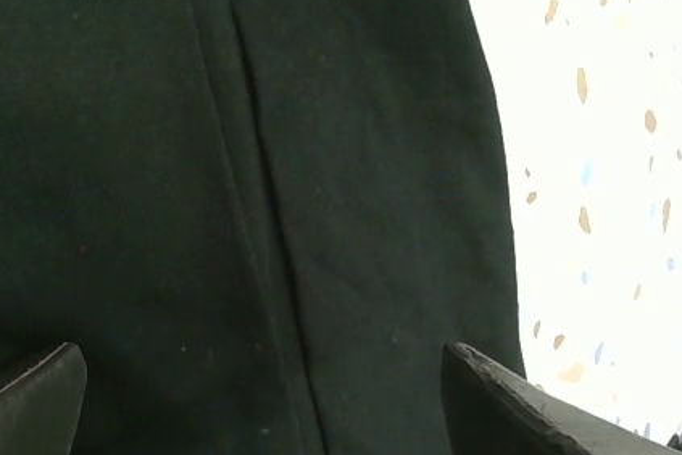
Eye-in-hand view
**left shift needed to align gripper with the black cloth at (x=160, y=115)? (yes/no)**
Yes.

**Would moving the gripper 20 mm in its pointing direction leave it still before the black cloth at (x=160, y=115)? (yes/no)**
Yes.

